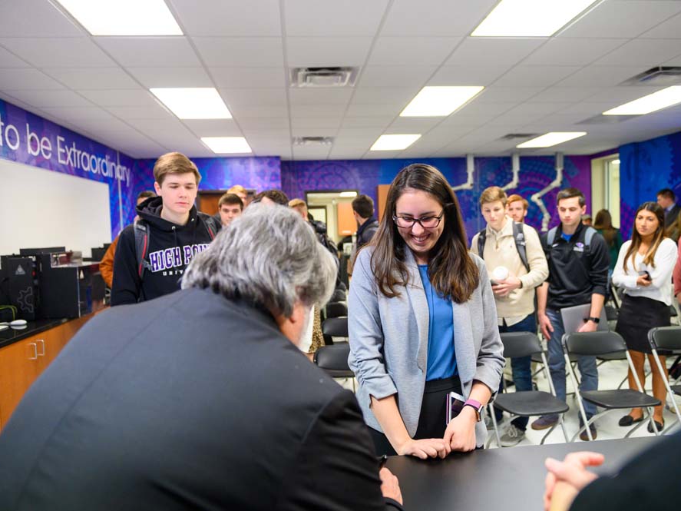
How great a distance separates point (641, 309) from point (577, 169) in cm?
828

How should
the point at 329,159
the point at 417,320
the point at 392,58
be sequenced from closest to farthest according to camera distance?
the point at 417,320, the point at 392,58, the point at 329,159

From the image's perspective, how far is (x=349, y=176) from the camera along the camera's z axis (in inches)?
418

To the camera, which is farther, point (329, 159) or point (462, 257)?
point (329, 159)

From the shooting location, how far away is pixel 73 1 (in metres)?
3.04

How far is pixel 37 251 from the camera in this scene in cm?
423

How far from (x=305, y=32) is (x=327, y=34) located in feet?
0.58

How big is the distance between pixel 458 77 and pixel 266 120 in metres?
2.80

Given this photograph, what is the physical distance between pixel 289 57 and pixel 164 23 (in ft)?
3.65

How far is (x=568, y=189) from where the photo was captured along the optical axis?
3624 mm

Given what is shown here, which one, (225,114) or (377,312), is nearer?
(377,312)

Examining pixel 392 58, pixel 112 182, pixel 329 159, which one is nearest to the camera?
pixel 392 58

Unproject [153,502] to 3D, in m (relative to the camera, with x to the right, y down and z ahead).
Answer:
(-0.24, 0.32, 0.59)

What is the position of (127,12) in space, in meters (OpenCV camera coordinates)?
(-1.51, -1.72, 3.22)

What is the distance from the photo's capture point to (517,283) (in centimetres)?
324

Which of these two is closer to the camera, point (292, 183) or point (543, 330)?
point (543, 330)

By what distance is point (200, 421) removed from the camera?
24.4 inches

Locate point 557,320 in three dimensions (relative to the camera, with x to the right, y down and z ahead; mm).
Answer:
(1777, 535, 3676)

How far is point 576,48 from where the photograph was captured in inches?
160

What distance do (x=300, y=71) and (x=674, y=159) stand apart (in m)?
7.64

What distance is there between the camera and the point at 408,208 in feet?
5.05

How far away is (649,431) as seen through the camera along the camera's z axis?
331 cm

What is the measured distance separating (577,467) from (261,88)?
488 centimetres
